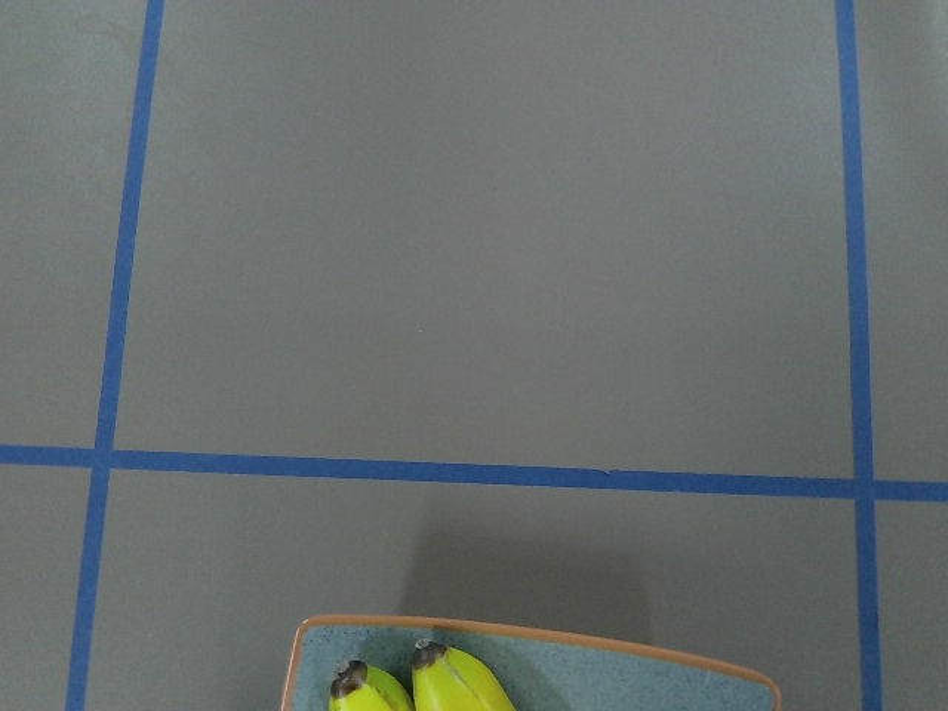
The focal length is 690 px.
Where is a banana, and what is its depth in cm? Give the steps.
Pixel: (452, 680)
Edges: (412, 675), (493, 675)
Size in the image = 493 - 412 = 81 px
Physical size ≈ 3.5 cm
Depth = focal length * physical size / size in the image = 690 * 3.5 / 81 = 29.8 cm
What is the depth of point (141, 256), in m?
0.39
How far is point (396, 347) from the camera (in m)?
0.38
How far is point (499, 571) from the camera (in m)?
0.36
